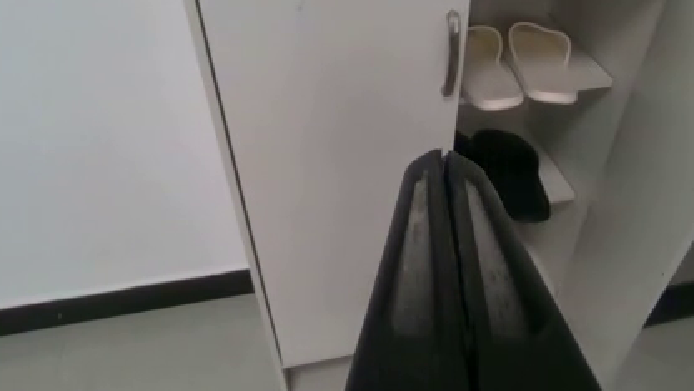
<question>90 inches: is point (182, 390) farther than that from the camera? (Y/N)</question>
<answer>N</answer>
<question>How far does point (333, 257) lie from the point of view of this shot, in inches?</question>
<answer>30.9</answer>
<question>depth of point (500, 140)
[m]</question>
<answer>0.985</answer>
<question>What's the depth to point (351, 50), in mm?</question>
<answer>568</answer>
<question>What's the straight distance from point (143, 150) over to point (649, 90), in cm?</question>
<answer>80.3</answer>
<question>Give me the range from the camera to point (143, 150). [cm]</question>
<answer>97.3</answer>
